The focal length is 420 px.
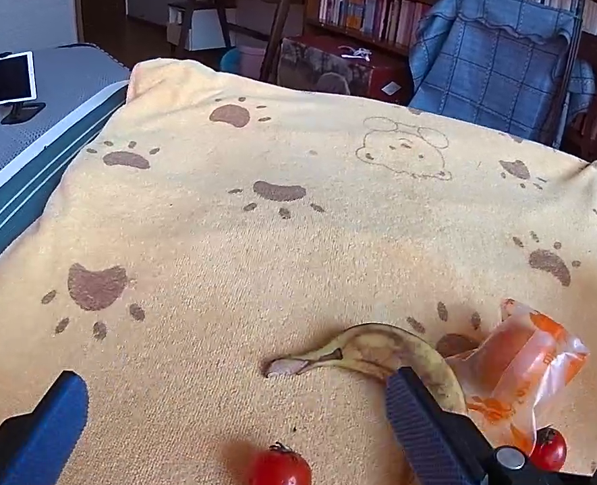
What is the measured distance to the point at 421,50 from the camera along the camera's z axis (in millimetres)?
1318

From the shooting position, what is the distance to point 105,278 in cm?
24.5

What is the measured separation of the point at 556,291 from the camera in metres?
0.288

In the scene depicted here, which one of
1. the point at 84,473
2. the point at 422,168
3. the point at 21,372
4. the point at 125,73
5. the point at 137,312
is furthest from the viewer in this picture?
the point at 125,73

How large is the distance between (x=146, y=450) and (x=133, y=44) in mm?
3883

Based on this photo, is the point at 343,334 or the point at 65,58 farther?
the point at 65,58

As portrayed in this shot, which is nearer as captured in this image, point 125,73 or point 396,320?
point 396,320

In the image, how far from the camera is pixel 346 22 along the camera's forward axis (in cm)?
184.3

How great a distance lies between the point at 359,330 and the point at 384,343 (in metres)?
0.016

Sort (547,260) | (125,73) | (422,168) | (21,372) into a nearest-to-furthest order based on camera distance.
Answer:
1. (21,372)
2. (547,260)
3. (422,168)
4. (125,73)

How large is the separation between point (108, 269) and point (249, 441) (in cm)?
14.4

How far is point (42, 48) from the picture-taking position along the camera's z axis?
2729 millimetres

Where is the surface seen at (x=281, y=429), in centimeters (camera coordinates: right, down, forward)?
(-0.6, 9.3, 19.2)

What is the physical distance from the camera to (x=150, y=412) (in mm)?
186

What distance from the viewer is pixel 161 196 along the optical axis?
0.308 m

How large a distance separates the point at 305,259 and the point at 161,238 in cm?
9.9

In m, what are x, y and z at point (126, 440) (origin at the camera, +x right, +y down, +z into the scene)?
(-0.081, 0.097, 0.172)

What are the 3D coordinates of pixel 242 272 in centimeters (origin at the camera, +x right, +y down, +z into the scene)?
(-3.5, 1.9, 26.1)

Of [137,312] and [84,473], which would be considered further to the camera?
[137,312]

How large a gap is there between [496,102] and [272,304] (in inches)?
49.80

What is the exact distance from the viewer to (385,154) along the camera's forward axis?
1.307ft

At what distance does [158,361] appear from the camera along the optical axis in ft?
0.686

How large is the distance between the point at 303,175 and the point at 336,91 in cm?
134.6
